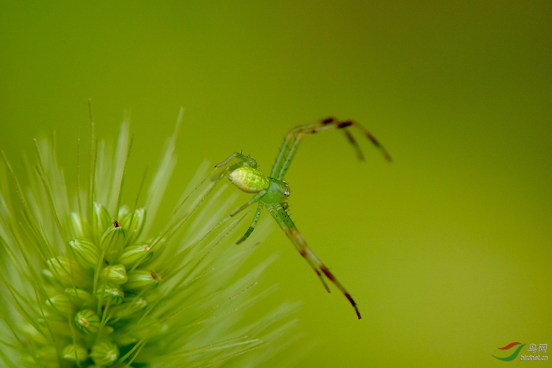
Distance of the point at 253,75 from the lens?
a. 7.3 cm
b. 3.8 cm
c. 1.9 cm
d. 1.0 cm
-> a
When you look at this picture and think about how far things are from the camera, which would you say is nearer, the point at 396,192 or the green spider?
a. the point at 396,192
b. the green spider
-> b
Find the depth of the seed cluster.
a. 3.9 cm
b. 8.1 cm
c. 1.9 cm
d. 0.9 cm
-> a
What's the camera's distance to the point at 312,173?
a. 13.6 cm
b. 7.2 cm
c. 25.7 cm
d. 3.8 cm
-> b
